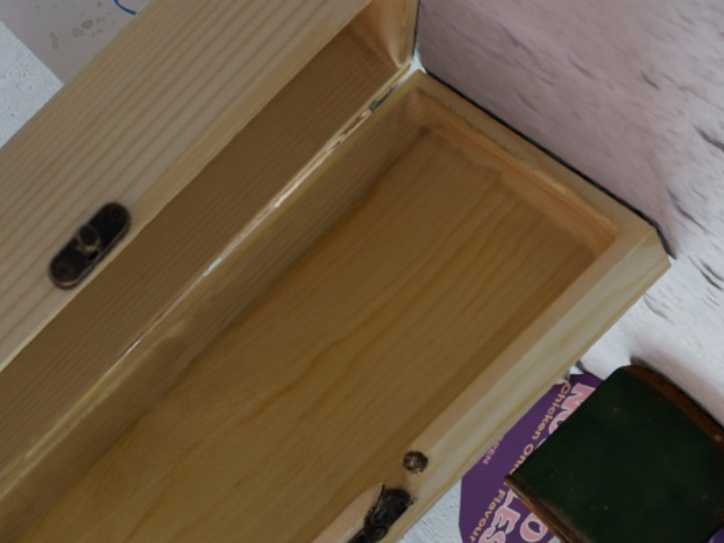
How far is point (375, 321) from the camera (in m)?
0.678
